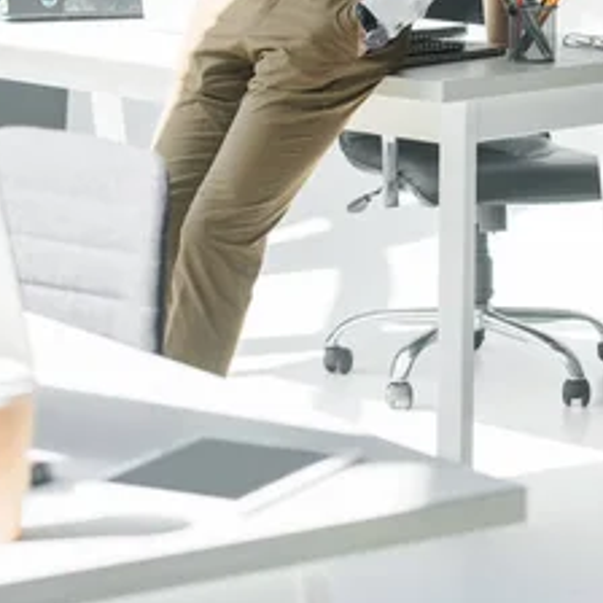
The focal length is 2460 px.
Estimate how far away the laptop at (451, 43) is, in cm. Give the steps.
Edges: (397, 62), (504, 49)
Real size ≈ 19.8 cm
Size in pixels = √((504 − 397)² + (62 − 49)²) = 108 px
Depth = focal length × real size / size in pixels = 2460 × 19.8 / 108 = 451.0 cm
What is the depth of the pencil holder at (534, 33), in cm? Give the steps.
Edges: (532, 3), (532, 64)
Real size ≈ 10.9 cm
Size in pixels = 64 − 3 = 61 px
Depth = focal length × real size / size in pixels = 2460 × 10.9 / 61 = 439.6 cm
